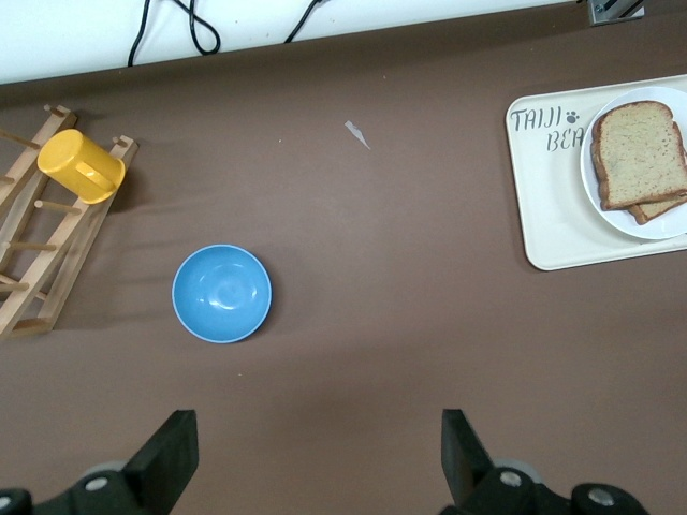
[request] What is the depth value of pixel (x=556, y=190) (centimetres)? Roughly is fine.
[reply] 63 centimetres
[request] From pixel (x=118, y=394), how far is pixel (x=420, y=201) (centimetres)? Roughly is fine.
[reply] 53 centimetres
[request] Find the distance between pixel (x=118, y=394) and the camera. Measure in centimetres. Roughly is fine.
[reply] 61 centimetres
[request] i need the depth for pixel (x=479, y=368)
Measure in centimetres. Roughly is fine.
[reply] 62 centimetres
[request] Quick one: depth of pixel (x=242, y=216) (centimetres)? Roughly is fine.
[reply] 61 centimetres
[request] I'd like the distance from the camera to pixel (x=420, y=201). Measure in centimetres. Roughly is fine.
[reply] 62 centimetres
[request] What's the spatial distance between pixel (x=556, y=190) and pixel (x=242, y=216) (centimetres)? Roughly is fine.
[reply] 47 centimetres
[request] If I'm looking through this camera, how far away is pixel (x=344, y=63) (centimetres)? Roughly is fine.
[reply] 62 centimetres
